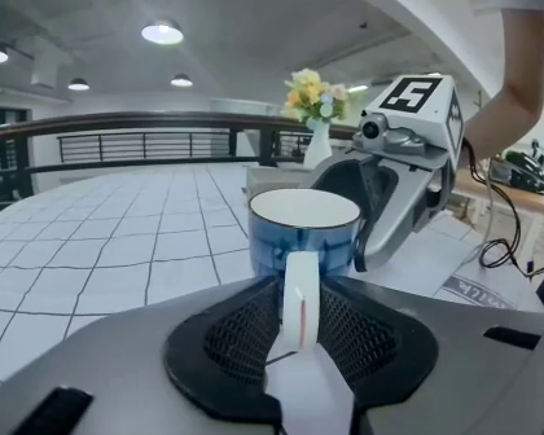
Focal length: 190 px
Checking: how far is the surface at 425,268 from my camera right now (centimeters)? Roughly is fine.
Approximately 20 cm.

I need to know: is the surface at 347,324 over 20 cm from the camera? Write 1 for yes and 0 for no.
0

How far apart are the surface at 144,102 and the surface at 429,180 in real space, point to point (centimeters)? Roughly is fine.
Approximately 577 cm.

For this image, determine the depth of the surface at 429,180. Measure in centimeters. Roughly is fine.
Approximately 12 cm.

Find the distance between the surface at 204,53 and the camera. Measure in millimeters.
Approximately 3376 mm.

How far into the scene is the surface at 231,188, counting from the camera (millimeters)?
Approximately 475 mm.

